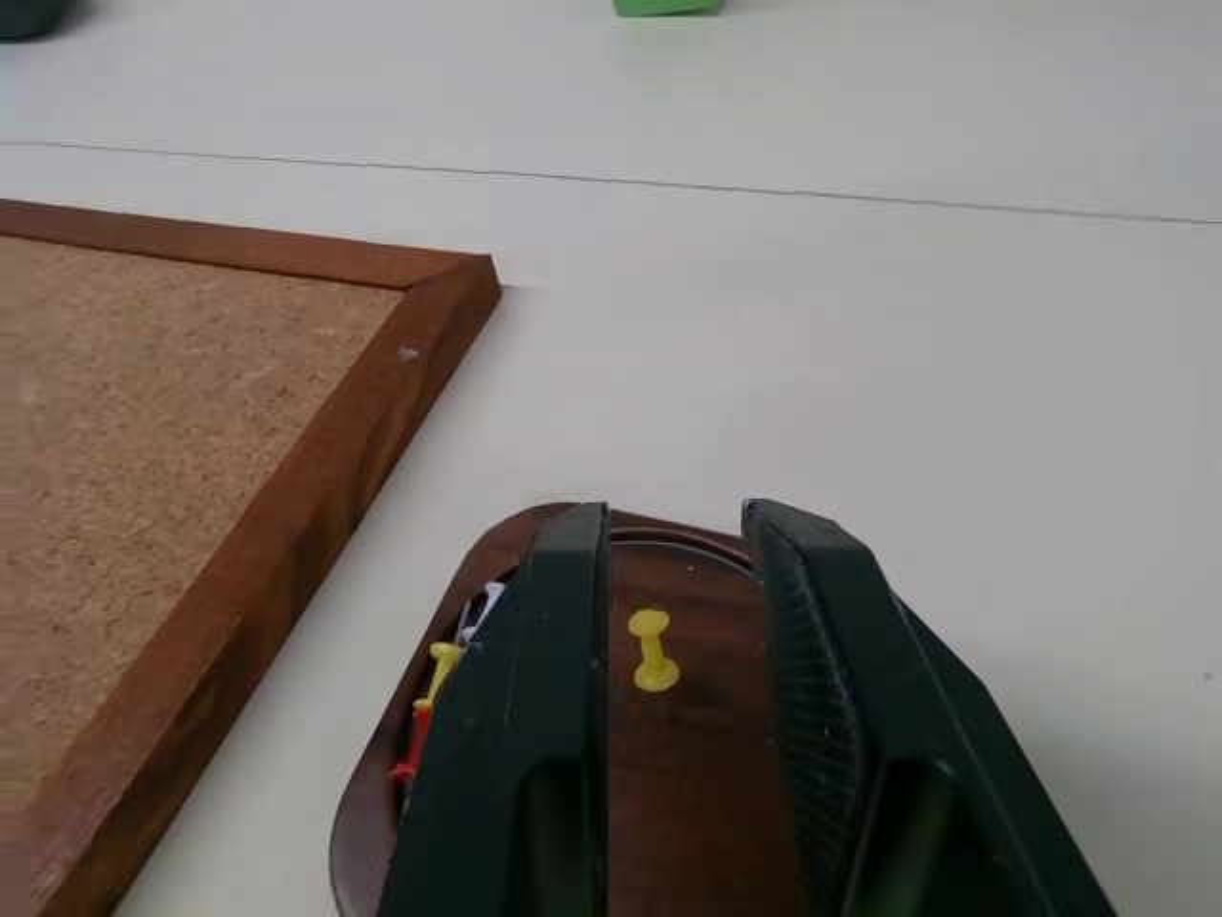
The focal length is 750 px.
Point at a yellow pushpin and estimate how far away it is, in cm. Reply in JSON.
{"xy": [655, 673], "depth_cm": 13.4}
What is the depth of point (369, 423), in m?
0.187
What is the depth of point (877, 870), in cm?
6.3
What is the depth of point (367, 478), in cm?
18.7
